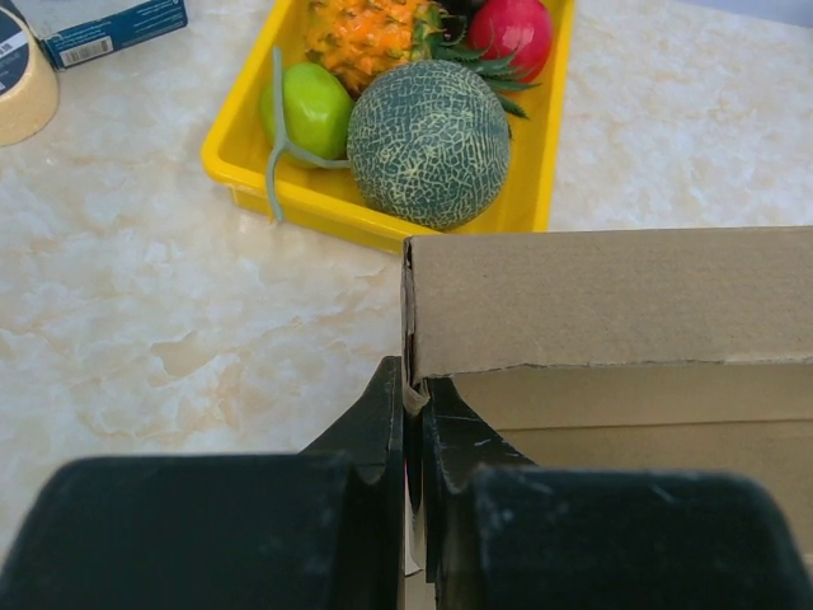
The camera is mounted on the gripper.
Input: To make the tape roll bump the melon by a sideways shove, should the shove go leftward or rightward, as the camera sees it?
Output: Rightward.
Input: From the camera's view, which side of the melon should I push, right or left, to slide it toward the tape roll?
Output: Right.
